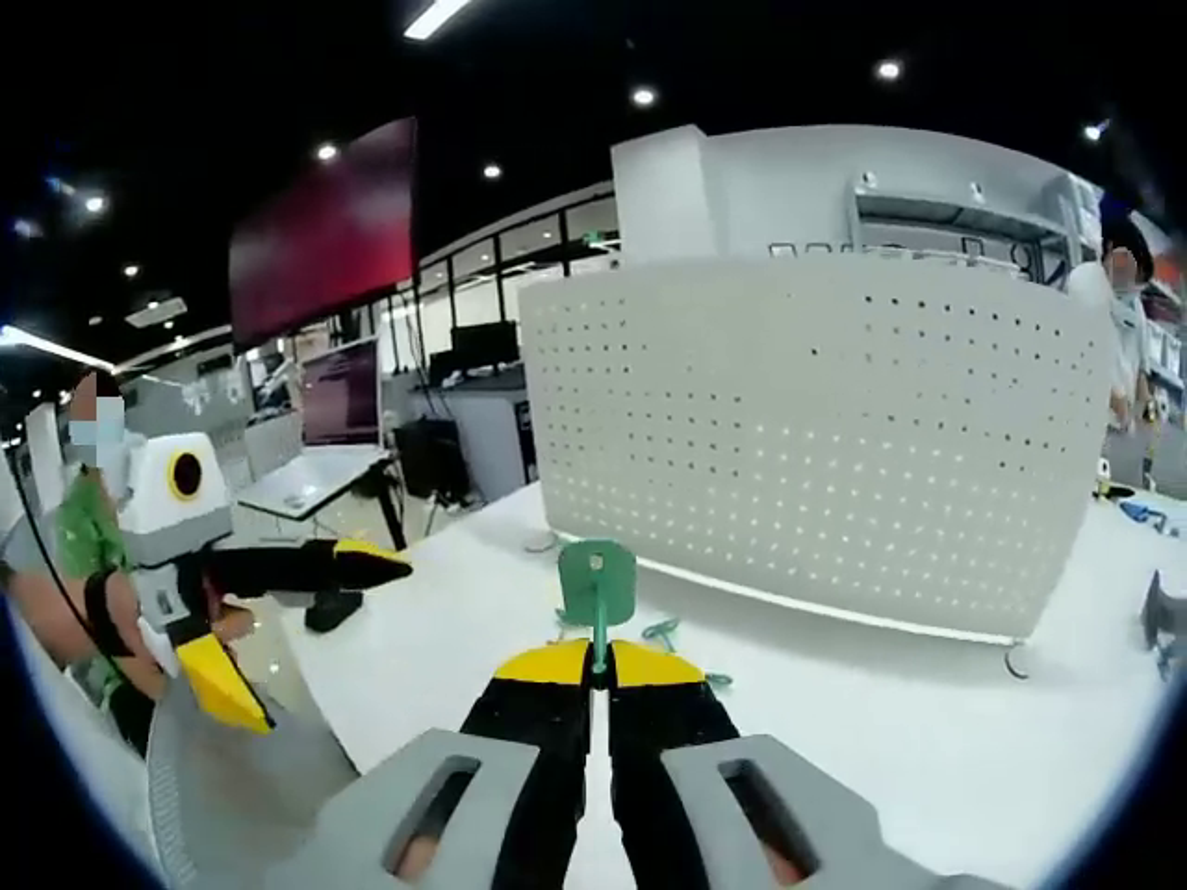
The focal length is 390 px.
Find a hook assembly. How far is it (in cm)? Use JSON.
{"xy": [598, 584], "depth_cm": 12.6}
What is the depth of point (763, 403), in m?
0.351
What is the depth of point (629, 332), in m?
0.415
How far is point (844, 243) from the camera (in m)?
1.904
